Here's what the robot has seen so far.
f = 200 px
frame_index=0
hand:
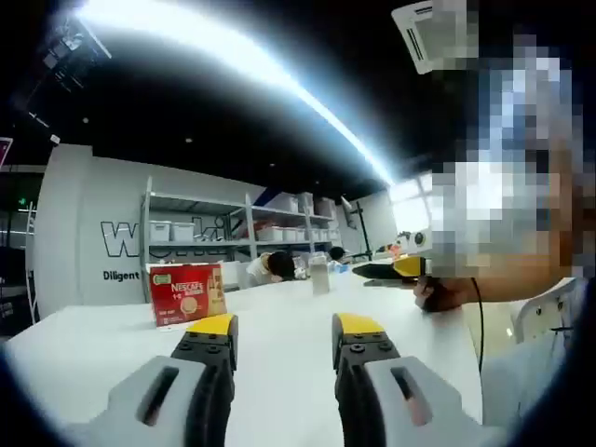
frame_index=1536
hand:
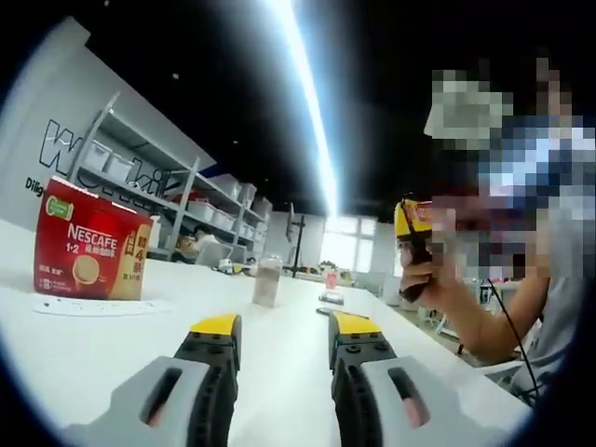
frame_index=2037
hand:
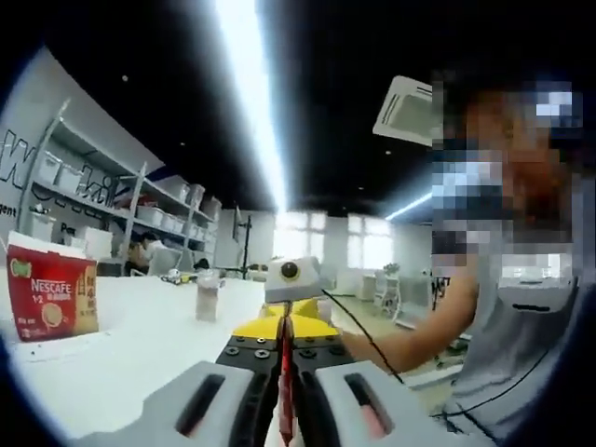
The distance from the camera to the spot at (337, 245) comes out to 4.71 metres.
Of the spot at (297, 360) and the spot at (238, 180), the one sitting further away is the spot at (238, 180).
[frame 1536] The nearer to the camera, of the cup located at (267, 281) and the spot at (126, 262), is the spot at (126, 262).
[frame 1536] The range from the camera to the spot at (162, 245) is 2.13 metres.
